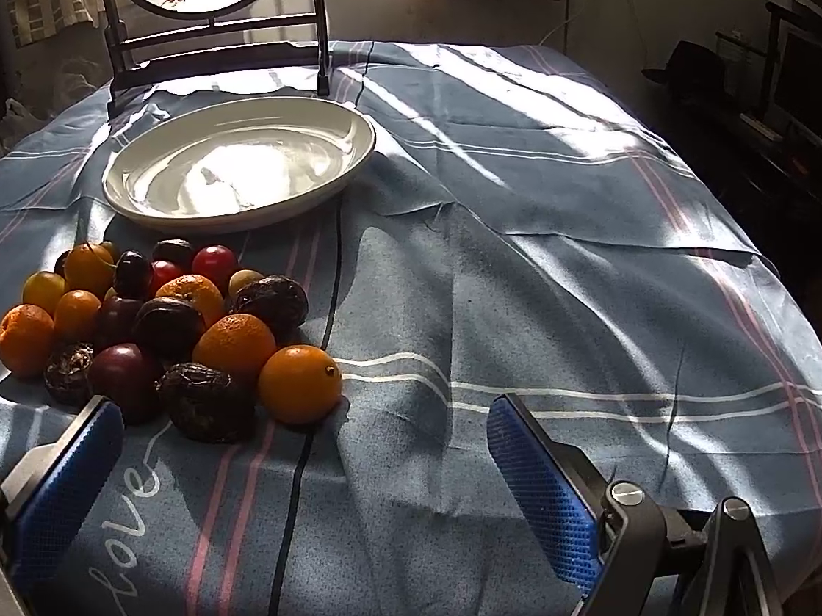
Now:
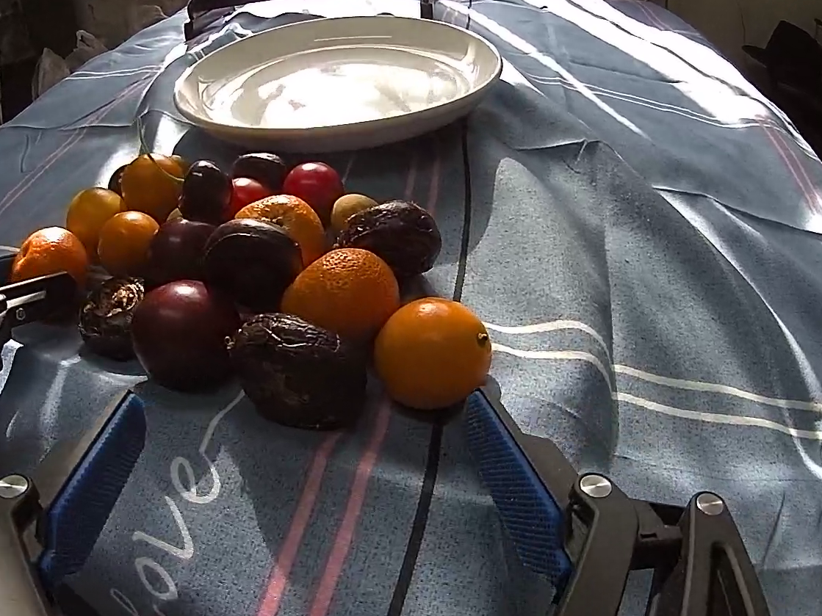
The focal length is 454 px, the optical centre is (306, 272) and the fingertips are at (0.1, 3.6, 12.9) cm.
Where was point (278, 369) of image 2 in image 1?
[191, 402]
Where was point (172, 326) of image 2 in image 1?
[116, 377]
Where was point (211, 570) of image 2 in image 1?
[158, 541]
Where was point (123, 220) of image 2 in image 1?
[72, 298]
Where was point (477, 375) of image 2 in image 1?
[331, 397]
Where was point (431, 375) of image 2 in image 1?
[296, 399]
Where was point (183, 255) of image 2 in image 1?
[120, 325]
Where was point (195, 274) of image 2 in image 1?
[130, 339]
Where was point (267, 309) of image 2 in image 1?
[181, 360]
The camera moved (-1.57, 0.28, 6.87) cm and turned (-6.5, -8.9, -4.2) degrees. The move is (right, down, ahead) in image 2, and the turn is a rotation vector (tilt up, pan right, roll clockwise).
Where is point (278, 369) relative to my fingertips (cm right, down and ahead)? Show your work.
In image 1: (191, 402)
Lens distortion: too large to triangulate
Depth ≈ 13.4 cm
Right of the camera = (x - centre x) * depth / focal length = (278 - 306) * 13.4 / 454 = -0.8 cm
Down from the camera = (y - centre y) * depth / focal length = (369 - 272) * 13.4 / 454 = 2.9 cm
From the fingertips = (right, down, depth) - fingertips = (-0.8, 2.9, 13.4) - (0.1, 3.6, 12.9) = (-0.9, -0.7, 0.5) cm
Is that point where the fingertips would close? maybe
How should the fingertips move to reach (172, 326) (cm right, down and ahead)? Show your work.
In image 1: (116, 377)
Lens distortion: too large to triangulate
Depth ≈ 15.6 cm
Right of the camera ≈ -4.8 cm
Down from the camera ≈ 1.9 cm
From the fingertips = (right, down, depth) - fingertips = (-4.8, 1.9, 15.6) - (0.1, 3.6, 12.9) = (-4.9, -1.7, 2.7) cm
Is that point where the fingertips would close? no
